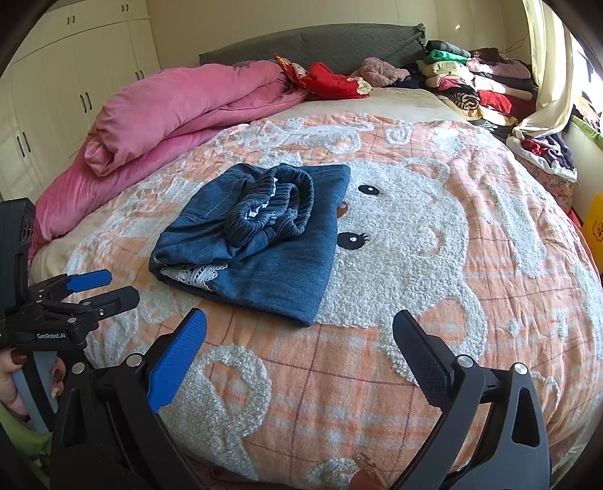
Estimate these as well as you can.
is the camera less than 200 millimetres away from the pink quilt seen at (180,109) no
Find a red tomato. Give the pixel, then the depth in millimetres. no red tomato visible
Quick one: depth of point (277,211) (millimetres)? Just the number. 226
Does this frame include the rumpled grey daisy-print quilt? no
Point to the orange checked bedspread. (377,377)
